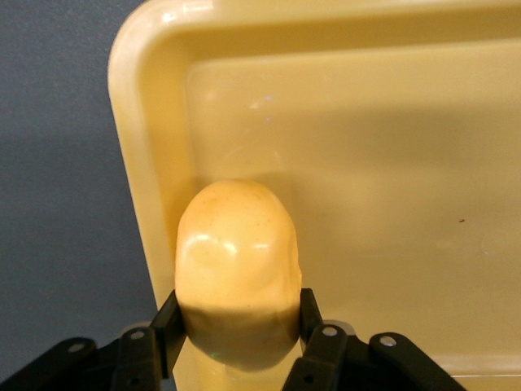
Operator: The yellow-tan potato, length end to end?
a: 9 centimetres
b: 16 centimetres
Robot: a
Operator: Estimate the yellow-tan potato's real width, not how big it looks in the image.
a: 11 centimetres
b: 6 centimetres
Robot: b
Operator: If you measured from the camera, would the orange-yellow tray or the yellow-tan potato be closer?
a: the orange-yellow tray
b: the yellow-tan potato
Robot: b
